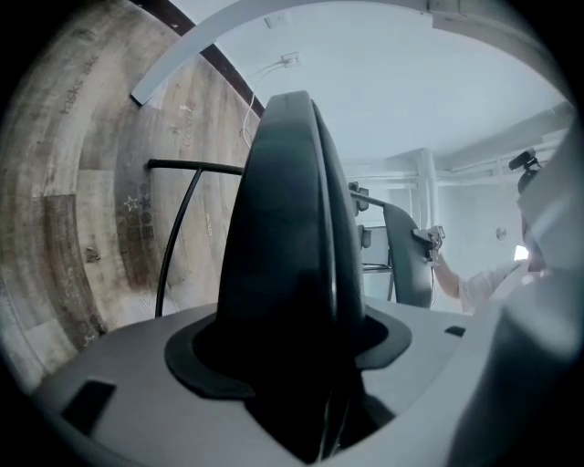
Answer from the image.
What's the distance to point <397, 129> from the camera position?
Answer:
I'd say 102.5 centimetres.
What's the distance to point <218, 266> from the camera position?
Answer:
I'd say 51.8 centimetres.
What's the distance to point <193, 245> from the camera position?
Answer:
I'd say 41.1 centimetres.
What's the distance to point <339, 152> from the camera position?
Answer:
I'd say 175.0 centimetres.
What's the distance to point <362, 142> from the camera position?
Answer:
I'd say 142.0 centimetres.
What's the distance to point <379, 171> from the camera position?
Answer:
I'd say 185.0 centimetres.
